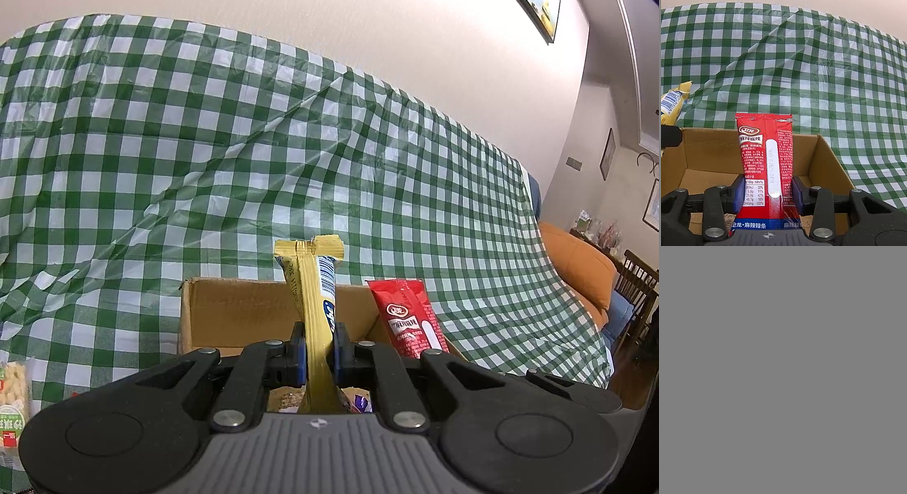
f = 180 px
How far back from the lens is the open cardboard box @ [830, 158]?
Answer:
300 mm
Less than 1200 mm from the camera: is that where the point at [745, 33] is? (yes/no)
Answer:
Yes
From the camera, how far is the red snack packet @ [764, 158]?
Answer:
146 mm
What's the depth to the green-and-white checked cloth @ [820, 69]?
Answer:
575 mm
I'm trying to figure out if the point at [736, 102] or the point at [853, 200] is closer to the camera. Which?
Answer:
The point at [853, 200]
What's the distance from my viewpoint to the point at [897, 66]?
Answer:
641 mm
